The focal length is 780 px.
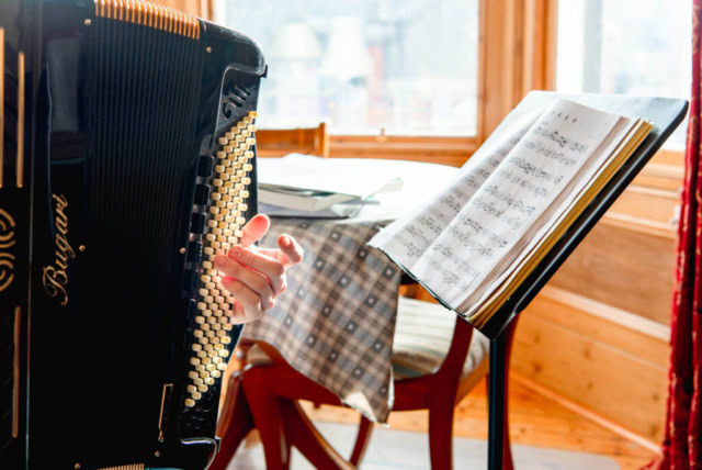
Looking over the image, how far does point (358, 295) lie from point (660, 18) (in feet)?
4.51

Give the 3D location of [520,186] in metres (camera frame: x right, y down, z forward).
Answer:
(0.21, -0.06, 0.96)

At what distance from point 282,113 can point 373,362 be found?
5.82ft

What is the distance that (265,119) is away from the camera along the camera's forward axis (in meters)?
3.06

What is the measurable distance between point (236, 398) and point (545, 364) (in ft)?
3.91

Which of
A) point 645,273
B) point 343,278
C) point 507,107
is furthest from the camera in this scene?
point 507,107

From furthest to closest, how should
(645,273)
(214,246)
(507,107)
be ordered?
(507,107), (645,273), (214,246)

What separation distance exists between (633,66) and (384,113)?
0.94m

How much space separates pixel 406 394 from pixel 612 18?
1.46 m

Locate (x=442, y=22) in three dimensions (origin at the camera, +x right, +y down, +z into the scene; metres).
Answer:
(0.33, -0.76, 2.78)

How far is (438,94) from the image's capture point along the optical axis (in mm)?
2850

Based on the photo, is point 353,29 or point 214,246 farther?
point 353,29

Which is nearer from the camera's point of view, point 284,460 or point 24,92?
point 24,92

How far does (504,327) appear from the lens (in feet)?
2.83

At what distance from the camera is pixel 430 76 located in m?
2.84

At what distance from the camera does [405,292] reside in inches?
85.5

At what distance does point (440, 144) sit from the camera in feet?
9.14

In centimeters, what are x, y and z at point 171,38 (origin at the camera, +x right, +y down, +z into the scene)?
(-20, -22, 87)

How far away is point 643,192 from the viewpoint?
7.20ft

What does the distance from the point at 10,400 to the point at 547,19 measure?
2.17 meters

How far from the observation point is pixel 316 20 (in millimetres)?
2900

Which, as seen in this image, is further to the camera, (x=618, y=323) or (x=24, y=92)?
(x=618, y=323)

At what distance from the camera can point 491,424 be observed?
3.36ft
